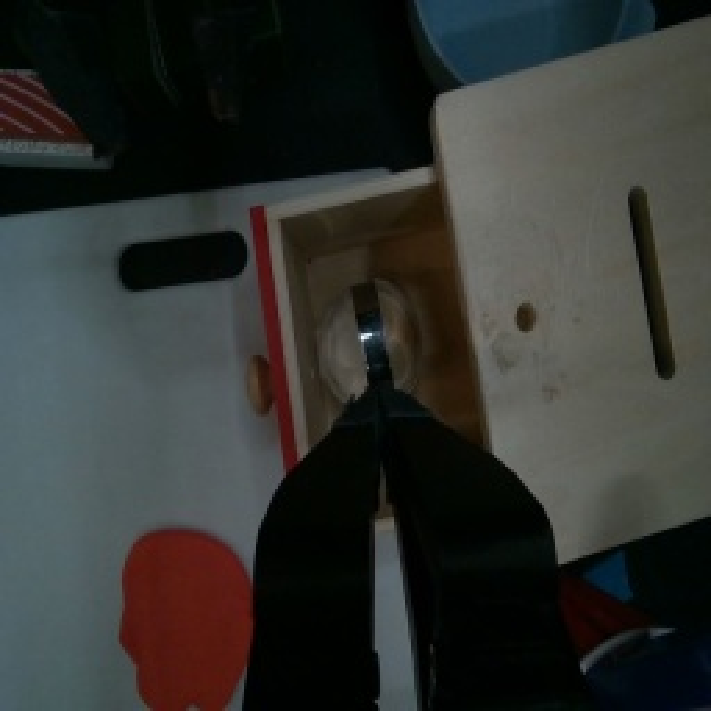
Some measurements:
depth of point (37, 415) 26.7 centimetres.
Point (243, 640) — depth? 26.7 centimetres.
What's the camera depth reading for point (606, 395)? 17.3 centimetres.
For the log: distance between point (606, 395) and point (243, 640)? 22.9 centimetres.
Checking: how far is point (131, 506) from my camera right now? 26.8 centimetres.
Where along the depth axis is point (76, 673), counting from the camera? 26.5 centimetres.
Roughly how far is point (37, 415) from point (43, 492) in the actual scene? 3.6 centimetres.
what depth is point (43, 492) at 26.7 centimetres.
